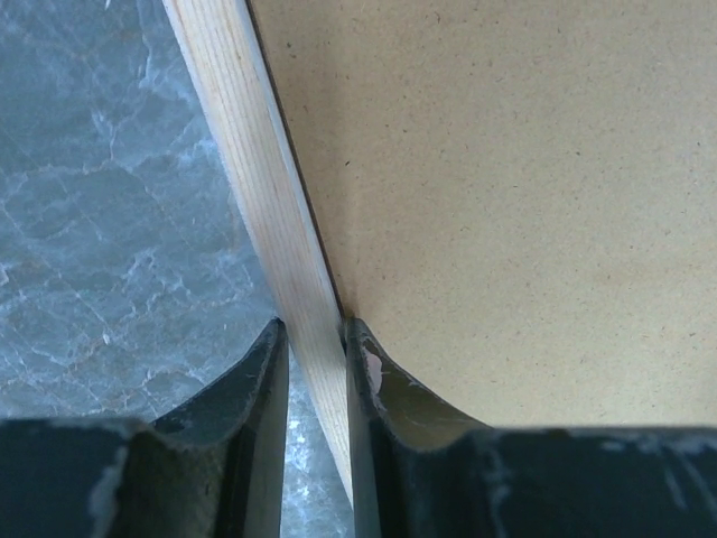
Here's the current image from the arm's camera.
nearer to lens (the surface at column 418, row 38 / the surface at column 390, row 327) ... The surface at column 418, row 38
lens-to-surface at column 398, row 299 distance ... 16.0 cm
depth reading for the surface at column 3, row 387 ... 17.2 cm
lens-to-surface at column 532, row 377 distance ... 17.9 cm
the surface at column 410, row 96 observed depth ... 12.8 cm
